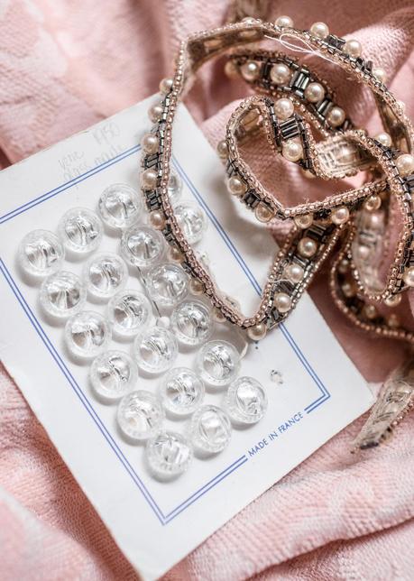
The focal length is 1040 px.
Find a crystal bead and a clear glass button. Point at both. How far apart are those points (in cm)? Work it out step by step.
Crystal bead: at (140, 415), depth ≈ 26.7 cm
Clear glass button: at (113, 374), depth ≈ 26.8 cm
Difference in the image plane ≈ 1.3 cm
Depth difference = 26.8 - 26.7 = 0.1 cm
Straight-line distance = √(difference in the image plane² + depth difference²) = √(1.3² + 0.1²) = 1.3 cm
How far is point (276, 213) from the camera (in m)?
0.279
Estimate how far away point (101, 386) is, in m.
0.268
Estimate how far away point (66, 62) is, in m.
0.303
